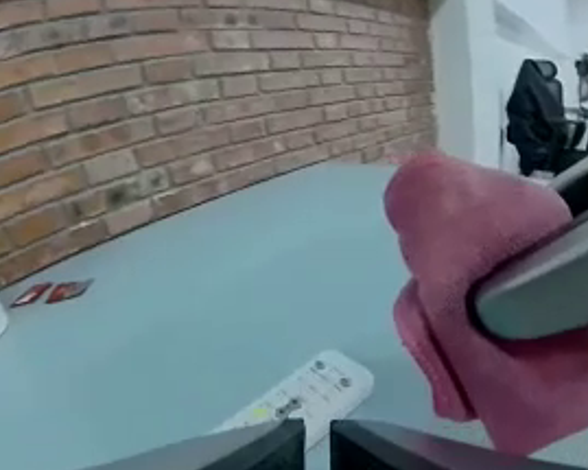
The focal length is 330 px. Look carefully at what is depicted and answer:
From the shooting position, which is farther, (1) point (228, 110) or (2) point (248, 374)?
(1) point (228, 110)

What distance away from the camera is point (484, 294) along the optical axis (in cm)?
9.8

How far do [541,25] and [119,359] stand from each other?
382.9 centimetres

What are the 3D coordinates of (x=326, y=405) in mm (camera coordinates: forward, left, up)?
(190, -20, -107)

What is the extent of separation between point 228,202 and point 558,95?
2785 millimetres

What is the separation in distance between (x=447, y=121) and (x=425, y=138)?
0.17 meters

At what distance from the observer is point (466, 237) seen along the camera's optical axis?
0.10 metres

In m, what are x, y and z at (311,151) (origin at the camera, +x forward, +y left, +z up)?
(1.029, -0.054, 0.264)

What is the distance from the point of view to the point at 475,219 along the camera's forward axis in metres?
0.10

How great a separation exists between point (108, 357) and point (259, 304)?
167 mm

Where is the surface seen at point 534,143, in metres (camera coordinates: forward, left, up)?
(2.154, -1.840, 0.739)

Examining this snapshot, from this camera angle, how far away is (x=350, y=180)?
770mm

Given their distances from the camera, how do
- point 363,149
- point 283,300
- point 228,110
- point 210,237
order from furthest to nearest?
1. point 363,149
2. point 228,110
3. point 210,237
4. point 283,300

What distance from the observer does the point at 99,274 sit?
1.666 ft

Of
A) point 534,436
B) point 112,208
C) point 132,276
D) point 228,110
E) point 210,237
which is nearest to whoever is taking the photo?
point 534,436

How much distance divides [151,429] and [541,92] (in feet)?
9.64

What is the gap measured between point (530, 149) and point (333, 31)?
81.52 inches

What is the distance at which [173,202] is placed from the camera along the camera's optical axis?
0.76 m

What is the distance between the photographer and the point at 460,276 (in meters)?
0.10

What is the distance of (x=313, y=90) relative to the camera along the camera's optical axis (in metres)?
1.00

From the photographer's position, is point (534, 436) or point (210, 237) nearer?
point (534, 436)

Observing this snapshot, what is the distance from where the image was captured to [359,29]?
1092mm

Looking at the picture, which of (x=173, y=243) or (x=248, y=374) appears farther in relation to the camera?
(x=173, y=243)
